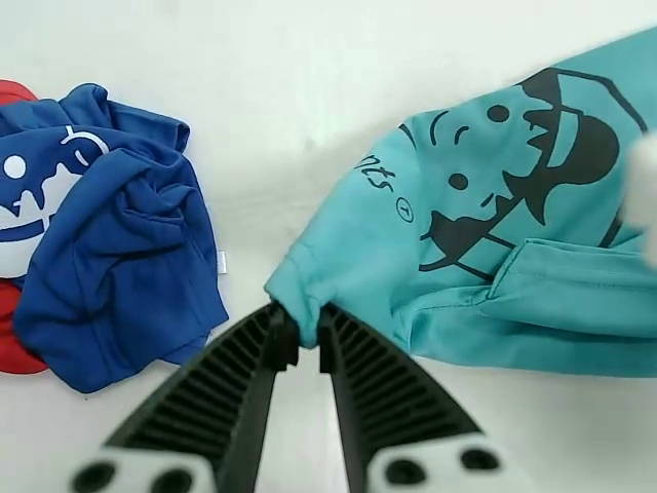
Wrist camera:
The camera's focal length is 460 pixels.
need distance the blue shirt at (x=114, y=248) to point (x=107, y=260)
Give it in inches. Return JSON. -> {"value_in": 0.4}
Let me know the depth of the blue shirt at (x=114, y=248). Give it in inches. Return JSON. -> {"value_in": 10.5}
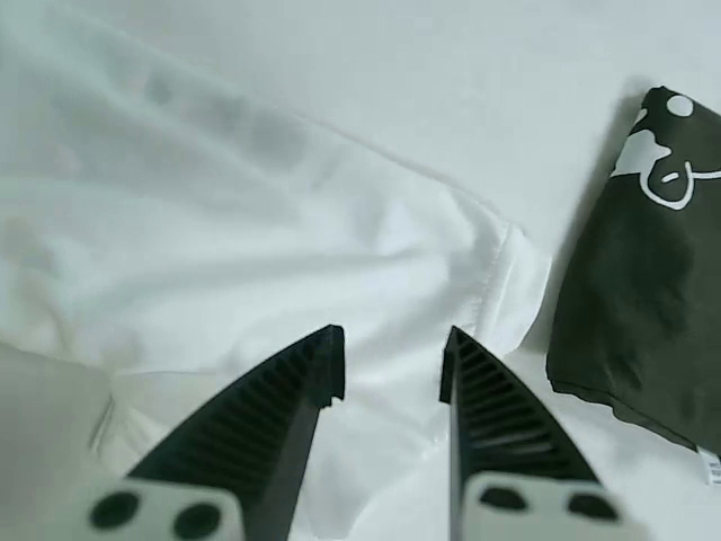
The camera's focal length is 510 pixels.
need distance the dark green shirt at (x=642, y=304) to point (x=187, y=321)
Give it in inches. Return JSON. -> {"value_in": 8.0}
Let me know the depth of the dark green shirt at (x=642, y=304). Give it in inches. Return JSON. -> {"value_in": 8.7}
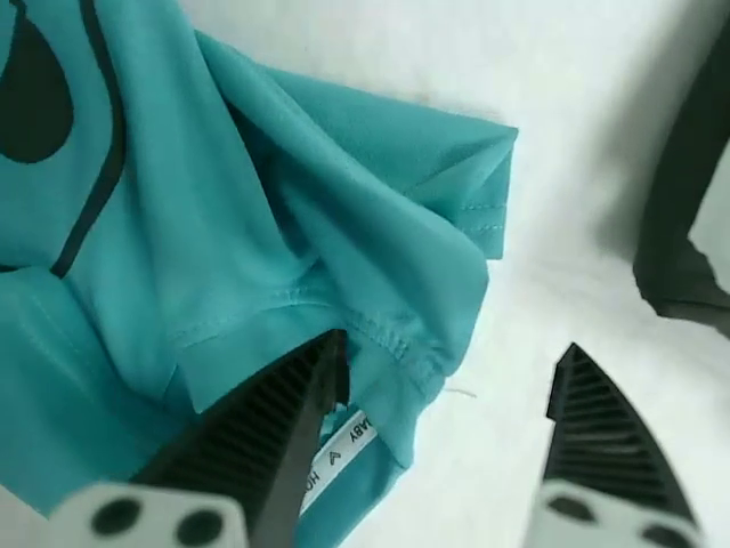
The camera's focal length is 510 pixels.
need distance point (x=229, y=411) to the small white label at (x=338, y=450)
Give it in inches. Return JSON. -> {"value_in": 3.1}
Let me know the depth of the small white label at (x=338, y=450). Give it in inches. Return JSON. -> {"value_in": 6.6}
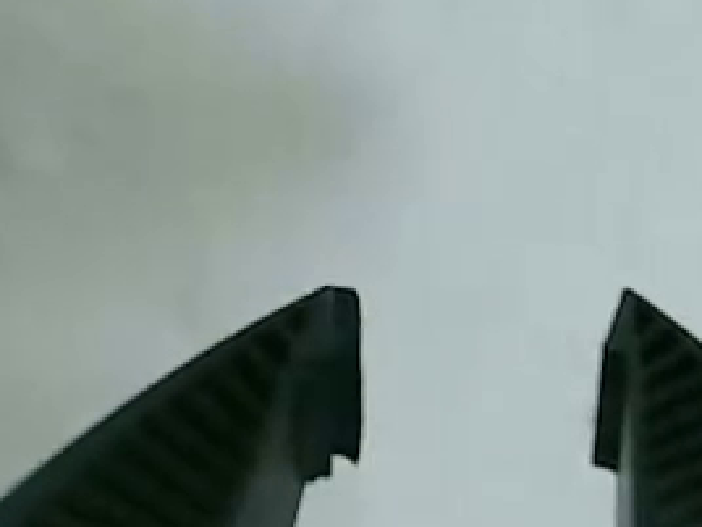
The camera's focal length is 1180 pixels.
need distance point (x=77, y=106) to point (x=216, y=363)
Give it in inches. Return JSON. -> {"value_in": 2.2}
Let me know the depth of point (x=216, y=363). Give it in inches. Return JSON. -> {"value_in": 4.6}
